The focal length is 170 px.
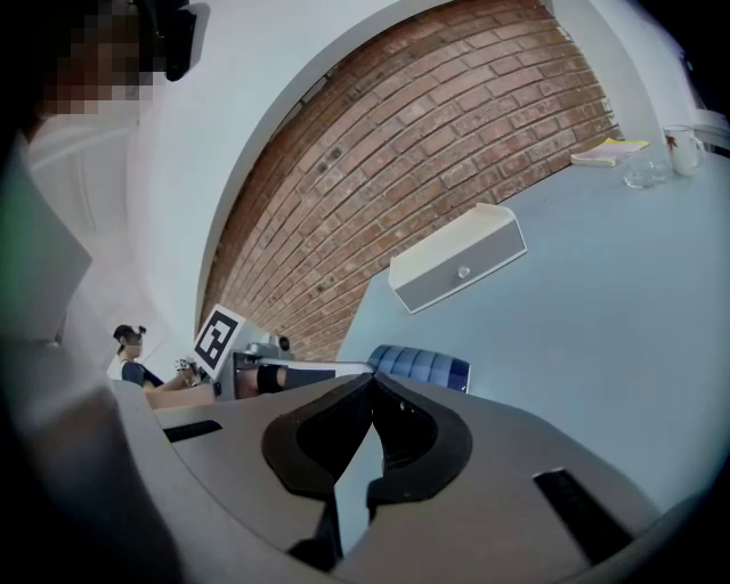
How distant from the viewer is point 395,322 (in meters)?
0.35

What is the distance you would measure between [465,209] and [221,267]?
53.81 inches

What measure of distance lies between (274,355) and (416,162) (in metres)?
0.59

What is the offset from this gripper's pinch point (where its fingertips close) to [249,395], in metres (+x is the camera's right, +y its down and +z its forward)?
(-0.107, 0.044, 0.018)

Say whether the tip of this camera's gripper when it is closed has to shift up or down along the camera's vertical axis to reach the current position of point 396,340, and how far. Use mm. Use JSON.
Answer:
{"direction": "down", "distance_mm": 38}

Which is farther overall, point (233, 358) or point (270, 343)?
point (270, 343)

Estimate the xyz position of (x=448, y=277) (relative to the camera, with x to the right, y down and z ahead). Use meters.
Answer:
(0.129, -0.021, 0.279)

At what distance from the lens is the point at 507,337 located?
16.9 cm

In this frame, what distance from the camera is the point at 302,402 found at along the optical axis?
0.06m

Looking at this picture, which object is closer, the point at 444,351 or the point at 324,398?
the point at 324,398

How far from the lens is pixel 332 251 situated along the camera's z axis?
0.68m

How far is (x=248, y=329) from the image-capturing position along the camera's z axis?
0.14 metres

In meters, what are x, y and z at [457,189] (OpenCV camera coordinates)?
(0.265, -0.314, 0.463)

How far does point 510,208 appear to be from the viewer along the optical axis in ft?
1.23

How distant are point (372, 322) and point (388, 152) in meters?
0.51

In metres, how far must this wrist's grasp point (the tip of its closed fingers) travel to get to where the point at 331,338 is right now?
0.96

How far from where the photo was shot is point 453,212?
0.51 metres

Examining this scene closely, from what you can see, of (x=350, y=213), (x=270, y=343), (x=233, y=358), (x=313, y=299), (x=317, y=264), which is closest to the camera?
(x=233, y=358)

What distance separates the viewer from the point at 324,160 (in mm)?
496

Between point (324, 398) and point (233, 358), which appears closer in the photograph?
point (324, 398)

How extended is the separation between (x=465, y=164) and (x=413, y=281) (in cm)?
43.9

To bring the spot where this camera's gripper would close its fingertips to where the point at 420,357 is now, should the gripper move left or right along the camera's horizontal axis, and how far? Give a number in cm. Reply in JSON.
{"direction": "right", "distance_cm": 5.1}

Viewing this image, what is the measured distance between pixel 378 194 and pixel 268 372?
569 mm

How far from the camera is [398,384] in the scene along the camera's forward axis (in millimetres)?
83

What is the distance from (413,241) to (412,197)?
0.15 meters

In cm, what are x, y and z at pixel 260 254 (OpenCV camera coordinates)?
(-57.5, -18.1, 78.0)

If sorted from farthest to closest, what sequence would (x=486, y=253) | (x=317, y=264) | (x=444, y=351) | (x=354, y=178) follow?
1. (x=317, y=264)
2. (x=354, y=178)
3. (x=486, y=253)
4. (x=444, y=351)
